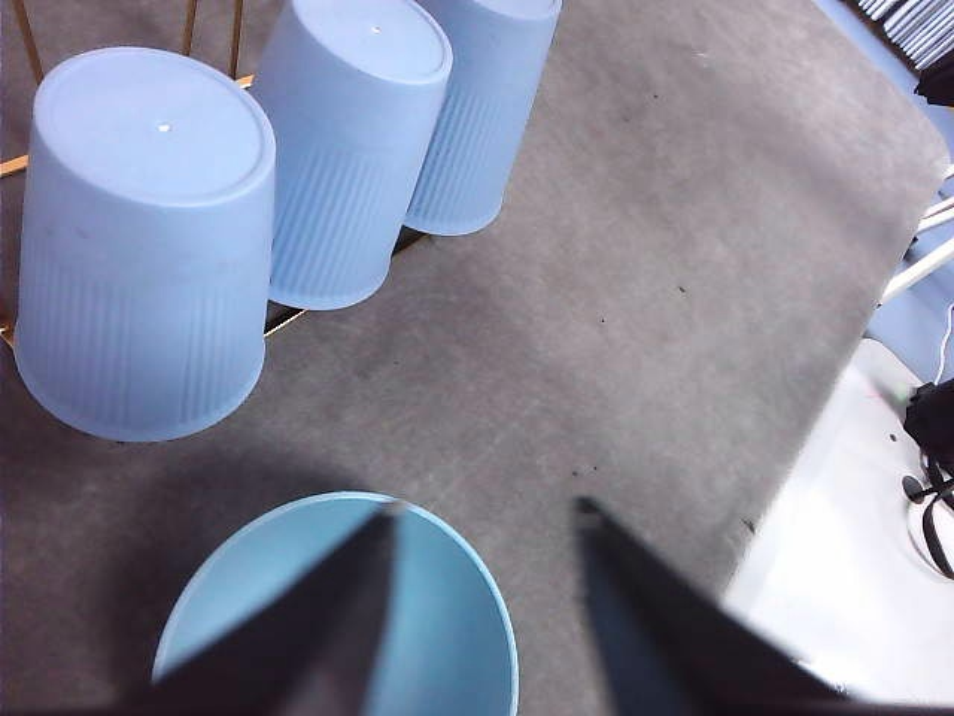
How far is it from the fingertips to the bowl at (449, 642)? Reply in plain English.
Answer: Measured at the fingertips, my distance to the bowl at (449, 642) is 15.9 cm.
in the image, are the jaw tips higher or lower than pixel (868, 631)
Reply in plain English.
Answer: The jaw tips are higher in the image.
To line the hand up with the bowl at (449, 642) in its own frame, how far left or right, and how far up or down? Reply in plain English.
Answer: The sideways and vertical offset from the gripper's axis to the bowl at (449, 642) is 1.6 cm left and 12.2 cm down.
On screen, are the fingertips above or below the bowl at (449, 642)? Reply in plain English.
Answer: The fingertips appear above the bowl at (449, 642) in the image.
